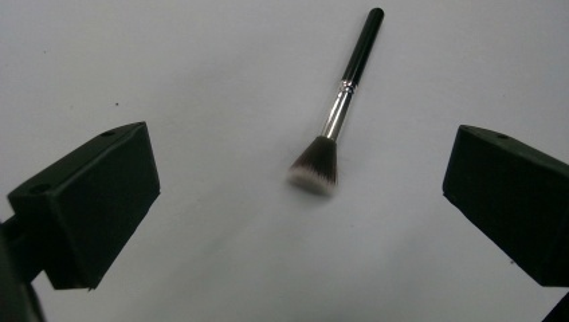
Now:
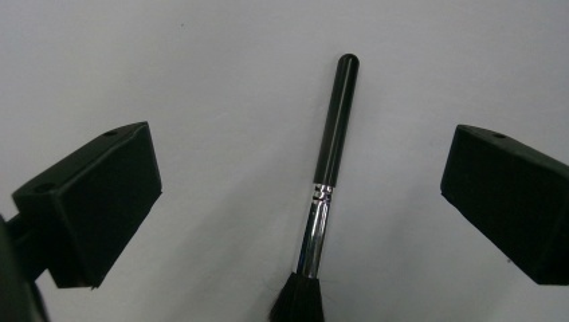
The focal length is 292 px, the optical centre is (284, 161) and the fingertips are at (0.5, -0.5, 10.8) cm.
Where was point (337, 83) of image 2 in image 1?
[365, 30]
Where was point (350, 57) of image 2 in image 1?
[378, 10]
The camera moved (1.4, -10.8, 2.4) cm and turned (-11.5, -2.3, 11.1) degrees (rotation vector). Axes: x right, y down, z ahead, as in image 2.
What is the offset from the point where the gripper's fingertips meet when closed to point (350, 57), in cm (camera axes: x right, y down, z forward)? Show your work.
In image 1: (378, 10)
Lens distortion: small
With the camera's turn undone = (378, 10) rotated by (11.5, 2.3, -11.1) degrees = (364, -97)
Disparity in y = -97 - 57 = -154 px
Pixels from centre = -97 - 161 = -258 px
Depth = (focal length * move down - pixels from centre * move ahead) / disparity = (292 * (-10.8) - (-258) * 2.4) / (-154) = (-3153.6 - (-619.2)) / (-154) = -2534.4 / (-154) = 16.5 cm
Right of the camera = (x - centre x) * depth / focal length = (350 - 284) * 16.5 / 292 = 3.7 cm
Down from the camera = (y - centre y) * depth / focal length = (57 - 161) * 16.5 / 292 = -5.9 cm
From the fingertips = (right, down, depth) - fingertips = (3.7, -5.9, 16.5) - (0.5, -0.5, 10.8) = (3.2, -5.4, 5.7) cm
Between the fingers? no
